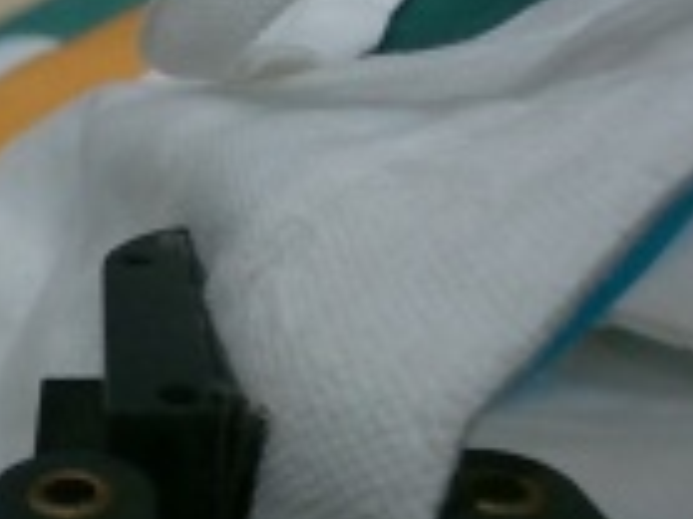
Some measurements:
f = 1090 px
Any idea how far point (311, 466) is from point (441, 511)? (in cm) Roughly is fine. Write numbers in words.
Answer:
One centimetre.
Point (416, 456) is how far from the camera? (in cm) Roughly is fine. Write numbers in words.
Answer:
Eight centimetres.
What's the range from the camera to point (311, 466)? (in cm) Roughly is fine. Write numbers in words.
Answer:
Eight centimetres.
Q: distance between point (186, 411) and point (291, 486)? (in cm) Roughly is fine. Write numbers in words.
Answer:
One centimetre.
